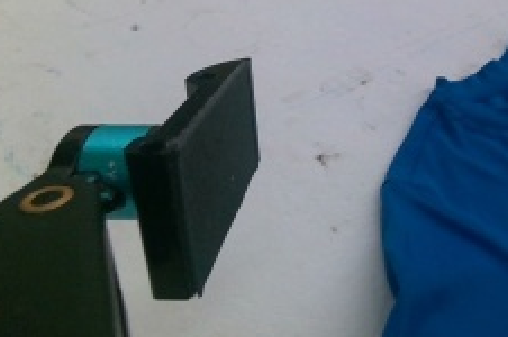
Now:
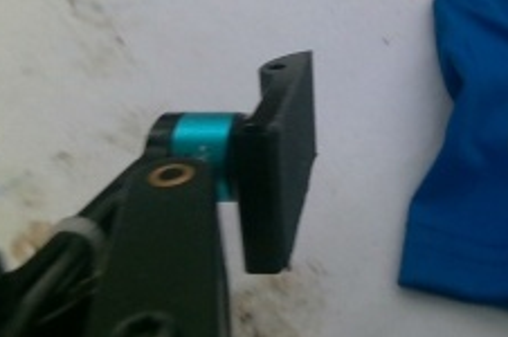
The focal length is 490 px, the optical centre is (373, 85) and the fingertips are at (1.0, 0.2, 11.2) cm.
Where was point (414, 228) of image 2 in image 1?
out of view
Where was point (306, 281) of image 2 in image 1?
out of view
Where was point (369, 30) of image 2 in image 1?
[320, 216]
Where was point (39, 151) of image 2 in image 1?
out of view
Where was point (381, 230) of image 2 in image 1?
out of view
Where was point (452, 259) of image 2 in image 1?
out of view
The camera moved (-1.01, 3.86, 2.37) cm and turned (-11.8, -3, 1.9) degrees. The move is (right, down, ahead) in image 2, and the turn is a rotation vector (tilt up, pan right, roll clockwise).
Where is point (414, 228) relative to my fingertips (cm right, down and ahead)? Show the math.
Match in image 1: out of view, so can't triangulate
Depth ~ 15.8 cm
Right of the camera = (x - centre x) * depth / focal length = (414 - 373) * 15.8 / 490 = 1.3 cm
Down from the camera = (y - centre y) * depth / focal length = (228 - 85) * 15.8 / 490 = 4.6 cm
Offset = (right, down, depth) - fingertips = (1.3, 4.6, 15.8) - (1.0, 0.2, 11.2) = (0.3, 4.4, 4.6) cm
Between the fingers? no
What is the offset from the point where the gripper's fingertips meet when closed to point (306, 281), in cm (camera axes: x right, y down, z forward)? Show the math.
Match in image 1: out of view, so can't triangulate
Depth ~ 14.3 cm
Right of the camera = (x - centre x) * depth / focal length = (306 - 373) * 14.3 / 490 = -2.0 cm
Down from the camera = (y - centre y) * depth / focal length = (281 - 85) * 14.3 / 490 = 5.7 cm
Offset = (right, down, depth) - fingertips = (-2.0, 5.7, 14.3) - (1.0, 0.2, 11.2) = (-3.0, 5.5, 3.1) cm
Between the fingers? no
